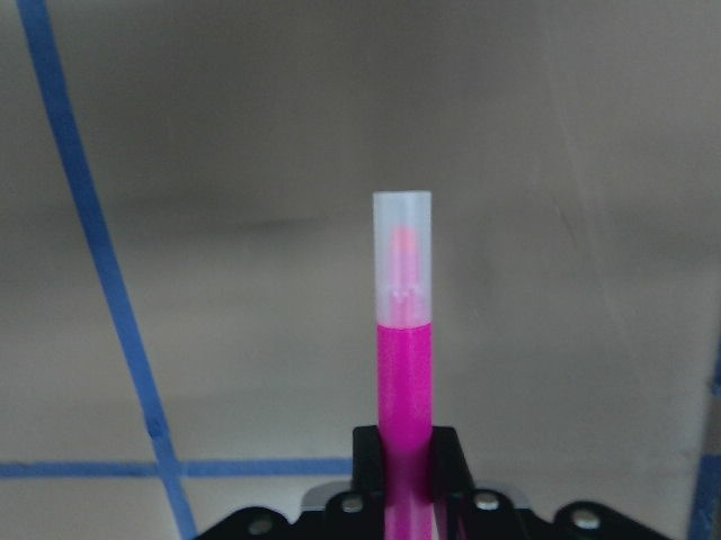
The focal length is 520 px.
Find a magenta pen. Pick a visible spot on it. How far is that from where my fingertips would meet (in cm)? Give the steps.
Where the fingertips would meet: pixel (403, 458), depth ≈ 16.0 cm
Magenta pen: pixel (401, 213), depth ≈ 13.4 cm
Forward = object depth - fingertip depth = 13.4 - 16.0 = -2.6 cm
Right of the fingertips ≈ -0.3 cm
Down from the fingertips ≈ -7.3 cm
Distance = √(forward² + right² + down²) = √((-2.6)² + (-0.3)² + (-7.3)²) = 7.8 cm
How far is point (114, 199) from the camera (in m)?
0.202
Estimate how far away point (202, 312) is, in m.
0.216
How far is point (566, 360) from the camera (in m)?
0.203
